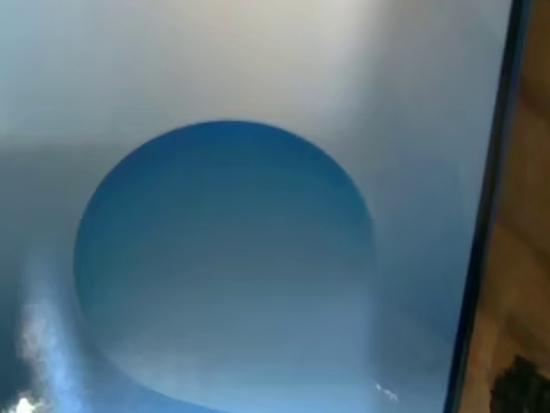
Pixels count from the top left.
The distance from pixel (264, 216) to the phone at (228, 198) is 0.006 metres.
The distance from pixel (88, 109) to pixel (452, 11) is 0.049 metres.
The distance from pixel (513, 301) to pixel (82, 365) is 0.073 metres.
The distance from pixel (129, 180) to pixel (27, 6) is 0.026 metres.
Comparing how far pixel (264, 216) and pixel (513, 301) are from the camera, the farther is pixel (513, 301).
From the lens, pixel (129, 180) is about 0.078 metres away.
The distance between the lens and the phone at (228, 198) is 0.080 metres.
